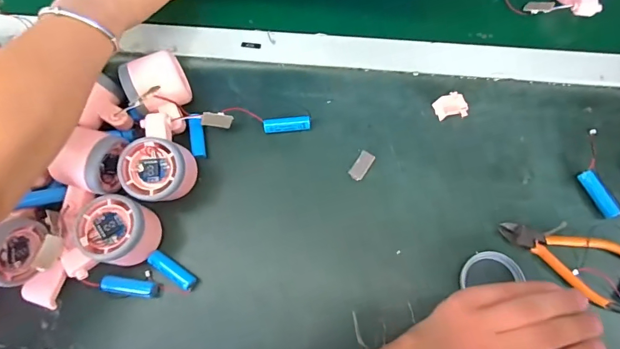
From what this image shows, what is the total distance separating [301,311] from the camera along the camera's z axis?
382 mm

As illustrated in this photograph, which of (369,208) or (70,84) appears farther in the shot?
(369,208)

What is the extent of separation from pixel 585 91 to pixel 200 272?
454mm

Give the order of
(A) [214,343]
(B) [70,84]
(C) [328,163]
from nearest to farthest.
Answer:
(B) [70,84]
(A) [214,343]
(C) [328,163]

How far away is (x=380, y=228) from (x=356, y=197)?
0.039 metres

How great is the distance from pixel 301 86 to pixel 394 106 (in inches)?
4.14

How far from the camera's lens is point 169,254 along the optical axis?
1.322ft

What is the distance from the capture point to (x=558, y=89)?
16.72 inches

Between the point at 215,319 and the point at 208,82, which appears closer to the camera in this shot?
the point at 215,319

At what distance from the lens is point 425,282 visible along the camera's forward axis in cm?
37.9

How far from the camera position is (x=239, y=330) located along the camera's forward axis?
0.383 metres

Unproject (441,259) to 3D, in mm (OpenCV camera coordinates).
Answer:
(127, 82, 384)

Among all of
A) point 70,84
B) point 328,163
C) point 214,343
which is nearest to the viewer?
point 70,84

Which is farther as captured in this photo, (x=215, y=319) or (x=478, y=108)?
(x=478, y=108)

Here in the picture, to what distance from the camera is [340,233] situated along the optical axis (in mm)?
397

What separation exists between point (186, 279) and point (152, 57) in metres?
0.222

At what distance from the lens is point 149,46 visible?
18.95 inches

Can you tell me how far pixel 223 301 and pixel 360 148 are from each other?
8.03 inches

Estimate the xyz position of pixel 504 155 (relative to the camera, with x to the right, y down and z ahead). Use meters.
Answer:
(0.207, -0.020, 0.416)

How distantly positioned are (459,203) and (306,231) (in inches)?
6.21

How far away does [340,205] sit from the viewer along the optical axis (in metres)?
0.405

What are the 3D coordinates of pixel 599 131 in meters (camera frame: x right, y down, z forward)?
(0.309, -0.045, 0.411)

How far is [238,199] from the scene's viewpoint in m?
0.419
